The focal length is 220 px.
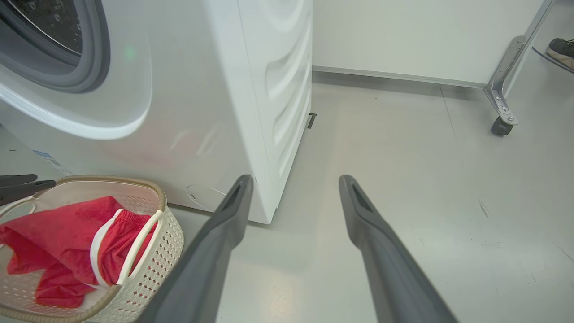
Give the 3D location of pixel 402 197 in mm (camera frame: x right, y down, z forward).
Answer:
(293, 52, 533)

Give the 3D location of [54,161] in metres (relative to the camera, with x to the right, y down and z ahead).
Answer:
(-0.566, -0.036, 0.520)

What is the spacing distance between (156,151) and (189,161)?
57 mm

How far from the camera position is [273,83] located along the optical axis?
0.37 m

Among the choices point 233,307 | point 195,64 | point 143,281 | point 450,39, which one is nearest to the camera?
point 195,64

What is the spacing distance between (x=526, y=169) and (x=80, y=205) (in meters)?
1.06

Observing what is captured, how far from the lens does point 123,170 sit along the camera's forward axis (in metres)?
0.44

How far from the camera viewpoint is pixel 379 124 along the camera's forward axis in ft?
2.37

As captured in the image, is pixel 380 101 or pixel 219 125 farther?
pixel 380 101

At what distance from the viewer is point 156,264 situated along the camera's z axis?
0.36 metres

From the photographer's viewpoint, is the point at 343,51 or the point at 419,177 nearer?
the point at 419,177

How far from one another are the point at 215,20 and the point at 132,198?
0.41 meters

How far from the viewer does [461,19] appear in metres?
0.60

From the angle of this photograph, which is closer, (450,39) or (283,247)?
(283,247)

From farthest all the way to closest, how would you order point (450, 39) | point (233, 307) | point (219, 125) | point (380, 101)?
point (380, 101) → point (450, 39) → point (233, 307) → point (219, 125)

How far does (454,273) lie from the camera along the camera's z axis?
1.344 feet

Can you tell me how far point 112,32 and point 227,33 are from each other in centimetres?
14.3

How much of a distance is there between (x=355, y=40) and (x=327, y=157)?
425 mm

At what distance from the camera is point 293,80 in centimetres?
47.8

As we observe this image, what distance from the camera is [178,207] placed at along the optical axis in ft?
1.78

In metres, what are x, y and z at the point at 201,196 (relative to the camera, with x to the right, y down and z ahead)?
(-0.169, 0.041, 0.445)

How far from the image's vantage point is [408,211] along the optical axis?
1.663ft

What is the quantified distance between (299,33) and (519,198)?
659 mm
